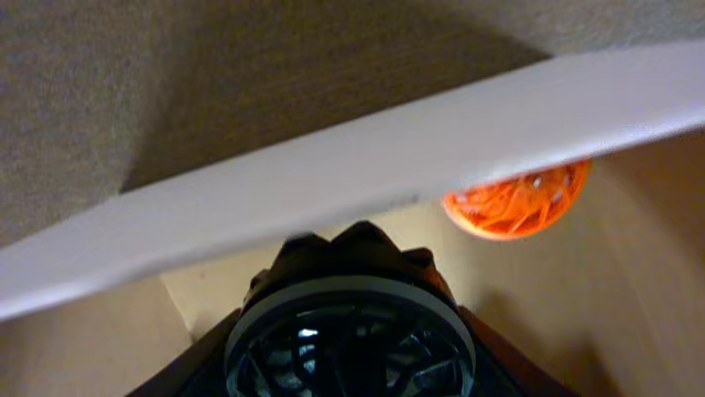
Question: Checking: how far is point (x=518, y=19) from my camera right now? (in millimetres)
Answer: It's 129 millimetres away.

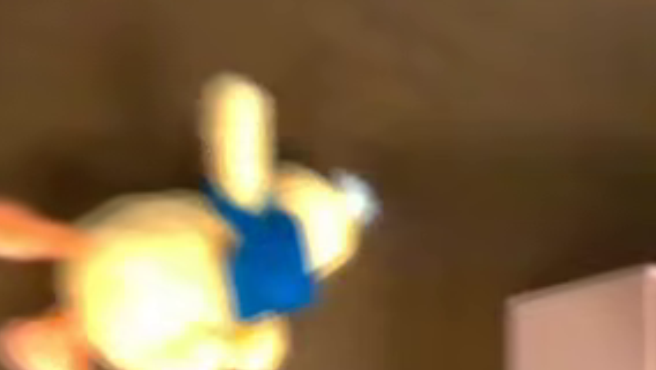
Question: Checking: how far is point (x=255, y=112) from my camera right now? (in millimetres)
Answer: It's 288 millimetres away.

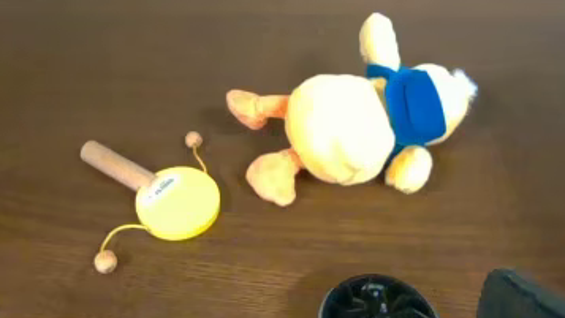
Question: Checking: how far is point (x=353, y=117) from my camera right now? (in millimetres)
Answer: It's 288 millimetres away.

